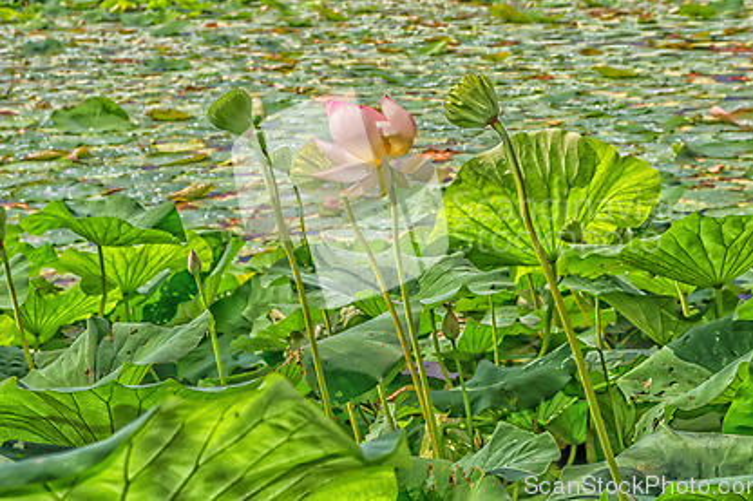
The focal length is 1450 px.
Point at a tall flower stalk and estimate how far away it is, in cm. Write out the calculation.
Location: (386, 172)
Endpoints: (361, 107), (437, 454)
Size in the image = √((437 − 361)² + (454 − 107)²) = 355 px
Physical size ≈ 51.1 cm
Depth = focal length × physical size ÷ size in the image = 1450 × 51.1 ÷ 355 = 208.7 cm
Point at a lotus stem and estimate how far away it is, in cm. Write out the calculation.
Location: (411, 324)
Endpoints: (390, 187), (440, 458)
Size in the image = √((440 − 390)² + (458 − 187)²) = 276 px
Physical size ≈ 42.0 cm
Depth = focal length × physical size ÷ size in the image = 1450 × 42.0 ÷ 276 = 220.7 cm
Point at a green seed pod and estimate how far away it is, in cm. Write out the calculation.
Location: (473, 102)
Endpoints: (449, 120), (493, 85)
Size in the image = √((493 − 449)² + (120 − 85)²) = 56 px
Physical size ≈ 7.2 cm
Depth = focal length × physical size ÷ size in the image = 1450 × 7.2 ÷ 56 = 186.4 cm
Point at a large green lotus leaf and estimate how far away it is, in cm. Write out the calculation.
Location: (551, 192)
Endpoints: (446, 217), (657, 174)
Size in the image = √((657 − 446)² + (217 − 174)²) = 215 px
Physical size ≈ 40.3 cm
Depth = focal length × physical size ÷ size in the image = 1450 × 40.3 ÷ 215 = 271.8 cm
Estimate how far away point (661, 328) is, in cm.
271.2
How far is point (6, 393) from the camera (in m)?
1.94
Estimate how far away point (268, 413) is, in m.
1.47
